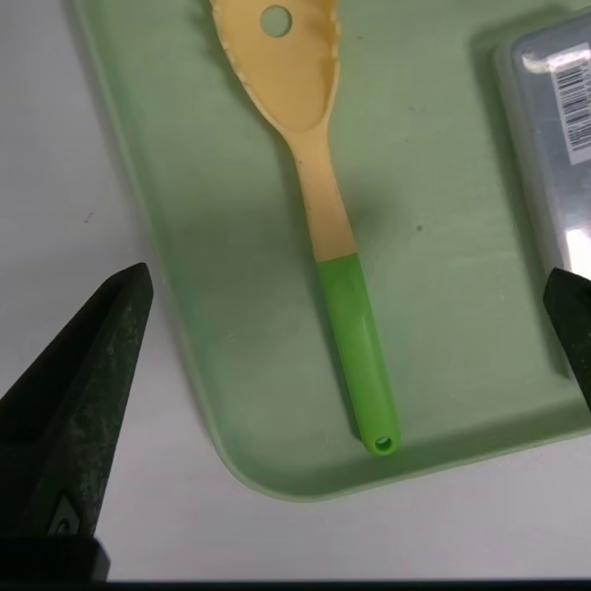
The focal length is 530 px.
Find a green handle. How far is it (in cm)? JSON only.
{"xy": [341, 272], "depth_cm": 17.3}
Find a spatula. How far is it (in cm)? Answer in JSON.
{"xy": [282, 60], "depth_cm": 16.1}
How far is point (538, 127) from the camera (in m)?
0.164
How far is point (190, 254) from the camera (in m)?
0.182
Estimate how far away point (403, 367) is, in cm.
19.5
